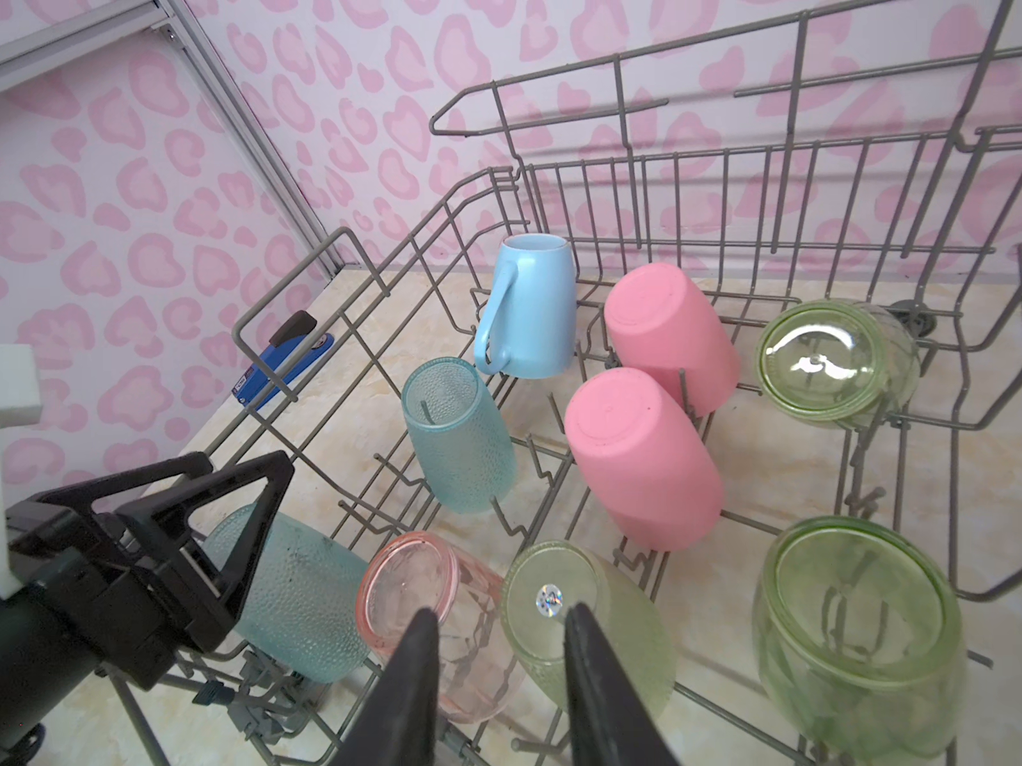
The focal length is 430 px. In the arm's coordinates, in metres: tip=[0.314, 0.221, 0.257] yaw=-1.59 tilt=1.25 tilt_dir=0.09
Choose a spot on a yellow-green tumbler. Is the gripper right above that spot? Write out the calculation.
Yellow-green tumbler: at (624, 632)
Going straight down, the gripper lands at: (619, 752)
Offset right in the picture ≈ 0.021 m
Offset up in the picture ≈ 0.029 m
Picture right, in the arm's axes = (cos(yaw), sin(yaw)) = (cos(-1.59), sin(-1.59)) = (-0.019, -1.000)
Picture up, in the arm's axes = (-sin(yaw), cos(yaw)) = (1.000, -0.019)
Move = offset right × picture right + offset up × picture up = 0.021 × (-0.019, -1.000) + 0.029 × (1.000, -0.019) = (0.029, -0.022) m
Goal = tip + move = (0.314, 0.221) + (0.029, -0.022) = (0.343, 0.199) m
Distance to move = √(0.029² + (-0.022)²) = 0.036 m
Lined up (within 0.02 m)? 0.036 ≥ 0.02, so no
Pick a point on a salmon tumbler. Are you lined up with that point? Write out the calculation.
Salmon tumbler: at (405, 584)
Going straight down, the gripper lands at: (619, 752)
Offset right in the picture ≈ -0.091 m
Offset up in the picture ≈ 0.062 m
Picture right, in the arm's axes = (cos(yaw), sin(yaw)) = (cos(-1.59), sin(-1.59)) = (-0.019, -1.000)
Picture up, in the arm's axes = (-sin(yaw), cos(yaw)) = (1.000, -0.019)
Move = offset right × picture right + offset up × picture up = -0.091 × (-0.019, -1.000) + 0.062 × (1.000, -0.019) = (0.064, 0.090) m
Goal = tip + move = (0.314, 0.221) + (0.064, 0.090) = (0.378, 0.311) m
Distance to move = √(0.064² + 0.090²) = 0.110 m
Lined up (within 0.02 m)? 0.110 ≥ 0.02, so no
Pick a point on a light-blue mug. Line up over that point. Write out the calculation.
Light-blue mug: at (528, 312)
Going straight down, the gripper lands at: (619, 752)
Offset right in the picture ≈ -0.008 m
Offset up in the picture ≈ 0.266 m
Picture right, in the arm's axes = (cos(yaw), sin(yaw)) = (cos(-1.59), sin(-1.59)) = (-0.019, -1.000)
Picture up, in the arm's axes = (-sin(yaw), cos(yaw)) = (1.000, -0.019)
Move = offset right × picture right + offset up × picture up = -0.008 × (-0.019, -1.000) + 0.266 × (1.000, -0.019) = (0.266, 0.003) m
Goal = tip + move = (0.314, 0.221) + (0.266, 0.003) = (0.580, 0.224) m
Distance to move = √(0.266² + 0.003²) = 0.266 m
Lined up to begin with (within 0.02 m)? 0.266 ≥ 0.02, so no
